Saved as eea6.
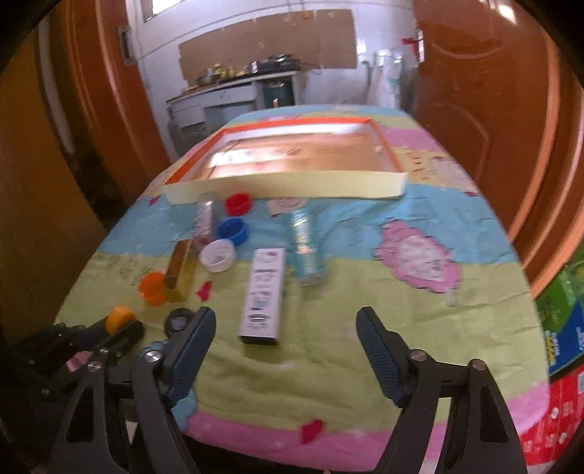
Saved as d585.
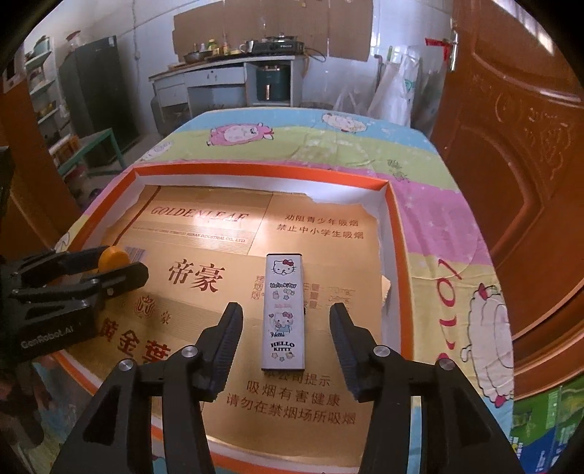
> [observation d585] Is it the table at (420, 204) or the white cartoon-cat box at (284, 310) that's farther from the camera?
The table.
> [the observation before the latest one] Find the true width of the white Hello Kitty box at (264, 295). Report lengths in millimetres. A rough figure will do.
27 mm.
